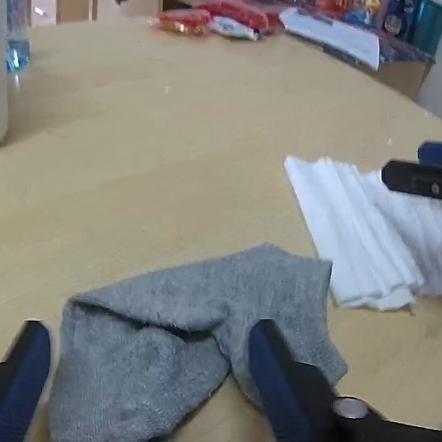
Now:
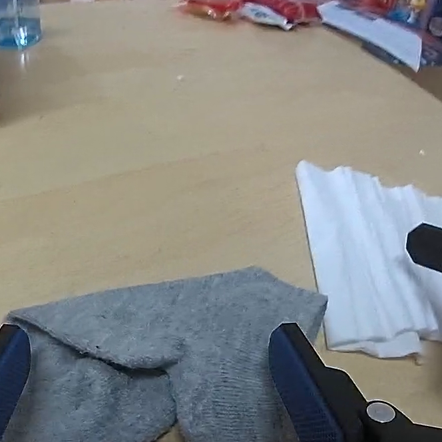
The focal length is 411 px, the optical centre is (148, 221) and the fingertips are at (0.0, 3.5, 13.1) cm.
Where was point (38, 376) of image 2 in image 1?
[105, 349]
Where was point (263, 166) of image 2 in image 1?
[255, 162]
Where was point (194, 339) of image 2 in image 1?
[232, 301]
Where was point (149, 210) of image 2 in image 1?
[166, 205]
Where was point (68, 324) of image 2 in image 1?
[126, 301]
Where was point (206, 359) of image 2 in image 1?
[247, 315]
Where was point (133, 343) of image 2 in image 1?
[184, 310]
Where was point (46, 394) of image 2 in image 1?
[117, 362]
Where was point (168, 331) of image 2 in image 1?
[210, 298]
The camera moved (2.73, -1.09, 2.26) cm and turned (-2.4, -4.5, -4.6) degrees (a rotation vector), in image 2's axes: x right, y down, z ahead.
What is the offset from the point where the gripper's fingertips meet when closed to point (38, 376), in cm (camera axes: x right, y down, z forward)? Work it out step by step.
In image 1: (105, 349)
Lens distortion: significant, but it mostly cancels in the depth
With the camera's turn undone = (105, 349) rotated by (2.4, 4.5, 4.6) degrees = (128, 327)
Parallax in x = 128 - 38 = 90 px
Pixels from centre = 128 - 148 = -20 px
Depth = (focal length · move right - pixels from centre · move ahead) / parallax = (411 · 2.73 - (-20) · 2.26) / 90 = (1122.03 - (-45.2)) / 90 = 1167.23 / 90 = 13.0 cm
Right of the camera ≈ -3.7 cm
Down from the camera ≈ 5.3 cm
Offset = (right, down, depth) - fingertips = (-3.7, 5.3, 13.0) - (0.0, 3.5, 13.1) = (-3.7, 1.8, -0.1) cm
Between the fingers? maybe
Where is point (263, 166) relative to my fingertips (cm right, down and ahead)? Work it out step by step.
In image 1: (255, 162)
Lens distortion: small
With the camera's turn undone = (255, 162) rotated by (2.4, 4.5, 4.6) degrees = (296, 153)
Parallax in x = 296 - 263 = 33 px
Pixels from centre = 296 - 148 = 148 px
Depth = (focal length · move right - pixels from centre · move ahead) / parallax = (411 · 2.73 - 148 · 2.26) / 33 = (1122.03 - 334.48) / 33 = 787.55 / 33 = 23.9 cm
Right of the camera ≈ 6.9 cm
Down from the camera ≈ -3.3 cm
Offset = (right, down, depth) - fingertips = (6.9, -3.3, 23.9) - (0.0, 3.5, 13.1) = (6.9, -6.8, 10.8) cm
Between the fingers? no
